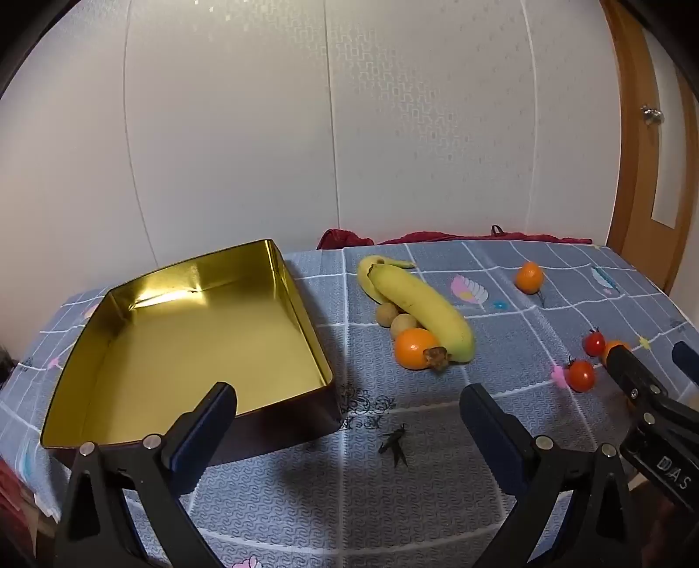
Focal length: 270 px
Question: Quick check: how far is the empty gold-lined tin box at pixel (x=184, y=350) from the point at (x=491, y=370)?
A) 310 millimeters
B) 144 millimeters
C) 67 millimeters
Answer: A) 310 millimeters

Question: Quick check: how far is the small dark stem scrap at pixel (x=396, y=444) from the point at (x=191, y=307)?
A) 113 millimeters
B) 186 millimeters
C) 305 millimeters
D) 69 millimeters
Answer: C) 305 millimeters

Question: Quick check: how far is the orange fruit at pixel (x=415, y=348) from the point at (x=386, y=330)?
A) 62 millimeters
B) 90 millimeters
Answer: A) 62 millimeters

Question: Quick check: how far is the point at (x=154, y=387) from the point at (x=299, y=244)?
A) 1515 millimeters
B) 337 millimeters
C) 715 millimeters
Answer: B) 337 millimeters

